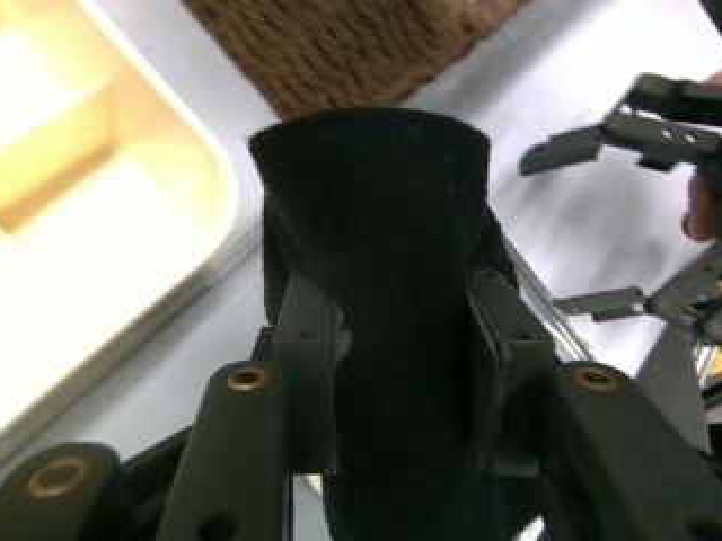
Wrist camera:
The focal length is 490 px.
Depth of the spot at 267,43 from the viewer? (Unit: cm) 20.5 cm.
What distance is the spot at 542,145 from the camera at? (Unit: cm) 24.6 cm.
please estimate depth for the spot at 468,242
(Unit: cm) 9.1 cm.
The spot at 562,460 is less than 8.8 cm from camera, true? Yes.
What distance separates the spot at 511,397 from the camera? (Unit: cm) 7.5 cm.
